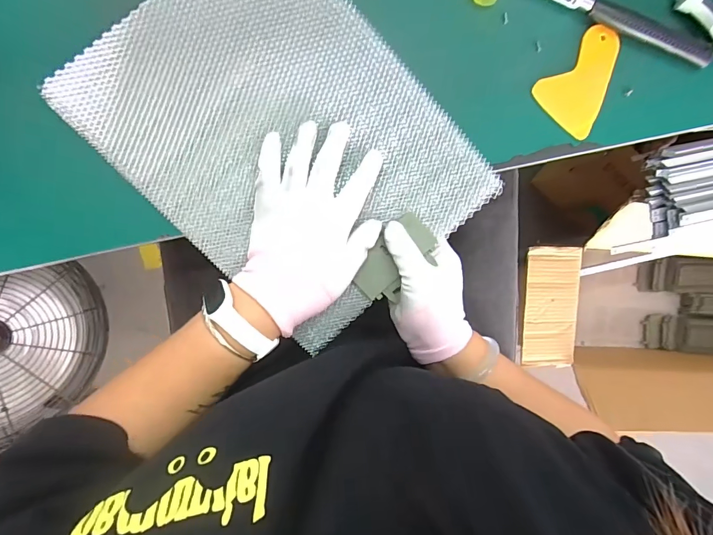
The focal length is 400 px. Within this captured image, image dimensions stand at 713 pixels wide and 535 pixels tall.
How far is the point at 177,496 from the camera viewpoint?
0.211 meters

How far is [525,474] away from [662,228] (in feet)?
1.738

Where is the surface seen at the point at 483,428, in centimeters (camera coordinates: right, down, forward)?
(8.5, 10.7, 26.6)

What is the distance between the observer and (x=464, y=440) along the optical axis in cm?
25.5

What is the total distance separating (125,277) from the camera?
1.039 m

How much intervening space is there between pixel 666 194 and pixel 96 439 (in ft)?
2.443

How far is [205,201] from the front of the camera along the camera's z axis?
36.0 centimetres

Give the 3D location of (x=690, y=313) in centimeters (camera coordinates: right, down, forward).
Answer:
(85.0, 11.6, 101.1)

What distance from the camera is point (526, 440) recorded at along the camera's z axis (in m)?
0.270

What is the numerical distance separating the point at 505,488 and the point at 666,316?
1052 mm

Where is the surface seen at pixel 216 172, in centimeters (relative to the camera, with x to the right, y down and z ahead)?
(-12.7, -8.6, 36.1)

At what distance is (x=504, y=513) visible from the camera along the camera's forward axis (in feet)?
0.707

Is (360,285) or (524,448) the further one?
(360,285)

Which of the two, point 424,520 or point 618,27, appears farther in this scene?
point 618,27

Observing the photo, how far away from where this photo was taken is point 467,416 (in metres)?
0.274

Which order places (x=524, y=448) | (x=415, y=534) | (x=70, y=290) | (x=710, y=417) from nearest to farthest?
(x=415, y=534) < (x=524, y=448) < (x=70, y=290) < (x=710, y=417)

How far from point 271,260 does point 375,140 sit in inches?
5.80

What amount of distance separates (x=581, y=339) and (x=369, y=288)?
86.3 centimetres

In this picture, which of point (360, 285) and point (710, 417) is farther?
point (710, 417)

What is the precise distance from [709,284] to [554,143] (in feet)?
2.969

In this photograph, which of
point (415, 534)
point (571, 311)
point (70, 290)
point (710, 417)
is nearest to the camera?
point (415, 534)

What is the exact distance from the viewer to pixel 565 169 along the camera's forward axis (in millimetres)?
998

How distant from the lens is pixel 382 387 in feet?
0.991
